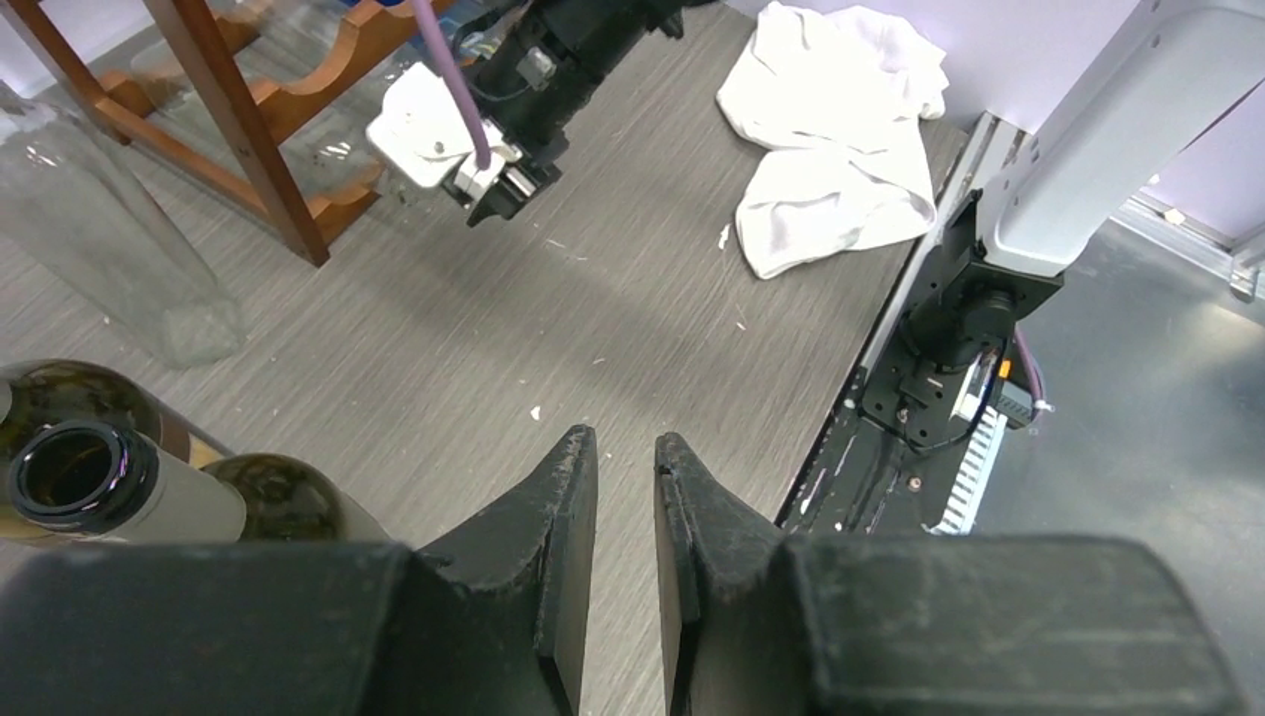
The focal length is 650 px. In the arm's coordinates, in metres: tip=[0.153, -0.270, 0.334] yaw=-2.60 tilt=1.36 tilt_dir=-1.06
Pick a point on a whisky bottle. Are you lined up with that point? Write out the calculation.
Whisky bottle: pixel (103, 488)
Going straight down, the gripper lands at: (566, 610)
Offset right in the picture: about -0.124 m
Offset up in the picture: about -0.010 m (measured parallel to the ground, though from here the point appears above the landing spot)
Picture right, in the arm's axes = (cos(yaw), sin(yaw)) = (cos(-2.60), sin(-2.60)) = (-0.857, -0.516)
Picture up, in the arm's axes = (-sin(yaw), cos(yaw)) = (0.516, -0.857)
Move = offset right * picture right + offset up * picture up = -0.124 * (-0.857, -0.516) + (-0.010) * (0.516, -0.857) = (0.101, 0.073) m
Target = tip + move = (0.153, -0.270) + (0.101, 0.073) = (0.254, -0.197) m
Distance to move = sqrt(0.101^2 + 0.073^2) = 0.125 m
Lined up (within 0.02 m)? 0.125 >= 0.02, so no
